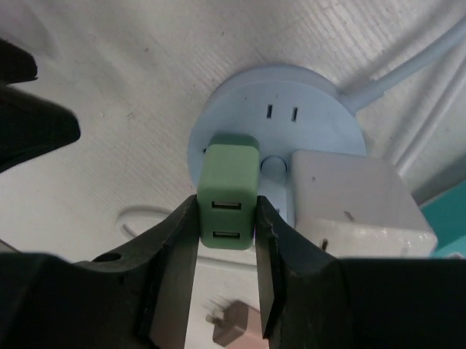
In this image, the closer of the white adapter and the green USB plug to the gripper's fingertips is the green USB plug.
Sliding the round pale-blue power socket over to the green USB plug would move it in the image in this vertical direction: down.
Which way the green USB plug moves to reach the round pale-blue power socket, left or right in the image: right.
